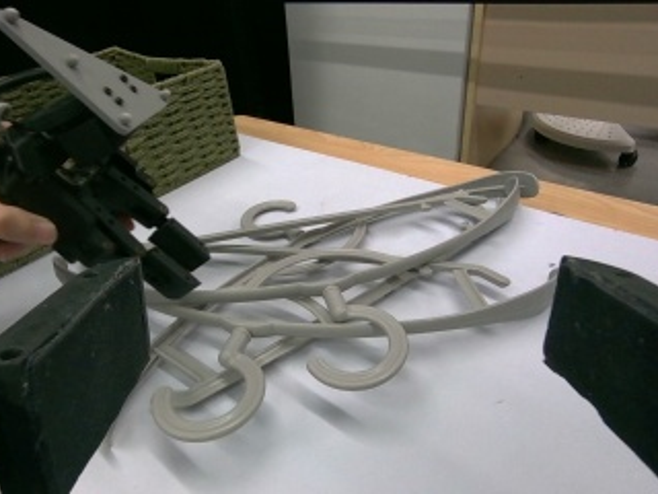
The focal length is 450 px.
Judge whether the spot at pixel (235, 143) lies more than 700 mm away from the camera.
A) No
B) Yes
A

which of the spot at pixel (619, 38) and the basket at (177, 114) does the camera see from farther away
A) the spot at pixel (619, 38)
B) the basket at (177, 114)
A

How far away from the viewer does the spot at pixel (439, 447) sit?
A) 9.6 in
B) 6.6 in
A

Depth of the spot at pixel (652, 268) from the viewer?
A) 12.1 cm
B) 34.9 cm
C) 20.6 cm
B

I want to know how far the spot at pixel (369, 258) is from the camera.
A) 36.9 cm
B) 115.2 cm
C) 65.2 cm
A

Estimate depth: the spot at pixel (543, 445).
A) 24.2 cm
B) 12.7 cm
A

